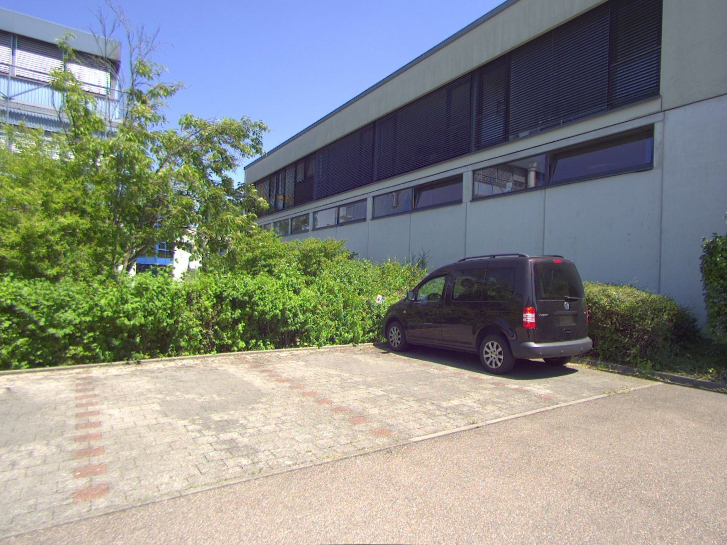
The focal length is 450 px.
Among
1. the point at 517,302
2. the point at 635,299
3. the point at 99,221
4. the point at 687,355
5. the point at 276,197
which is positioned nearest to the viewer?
the point at 517,302

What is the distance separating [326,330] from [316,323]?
35cm

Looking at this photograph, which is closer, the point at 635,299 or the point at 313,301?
the point at 635,299

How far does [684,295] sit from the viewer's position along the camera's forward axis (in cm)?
900

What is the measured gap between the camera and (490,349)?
711cm

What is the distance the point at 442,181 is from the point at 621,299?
29.6ft

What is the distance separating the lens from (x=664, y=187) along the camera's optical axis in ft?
30.8

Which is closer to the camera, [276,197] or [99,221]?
[99,221]

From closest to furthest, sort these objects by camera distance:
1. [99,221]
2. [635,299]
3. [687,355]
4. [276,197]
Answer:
[687,355]
[635,299]
[99,221]
[276,197]

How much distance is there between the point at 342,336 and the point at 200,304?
3090 mm

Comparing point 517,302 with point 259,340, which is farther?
point 259,340

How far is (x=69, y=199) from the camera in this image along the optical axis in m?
8.28

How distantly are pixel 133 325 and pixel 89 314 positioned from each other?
675 mm

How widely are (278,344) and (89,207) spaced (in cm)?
433

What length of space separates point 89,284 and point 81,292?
0.56 feet

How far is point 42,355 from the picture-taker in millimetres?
7100

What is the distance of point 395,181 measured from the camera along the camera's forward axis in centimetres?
1745

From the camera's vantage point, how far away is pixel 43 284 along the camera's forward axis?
7.13m

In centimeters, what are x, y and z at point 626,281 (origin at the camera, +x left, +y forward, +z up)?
(-523, 882, -17)

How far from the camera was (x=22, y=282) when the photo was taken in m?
7.26

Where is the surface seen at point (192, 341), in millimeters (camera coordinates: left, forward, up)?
(3147, 8286, -1229)

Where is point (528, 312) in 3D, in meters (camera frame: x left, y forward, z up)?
(-2.49, 6.73, -0.58)

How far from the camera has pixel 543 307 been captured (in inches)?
264
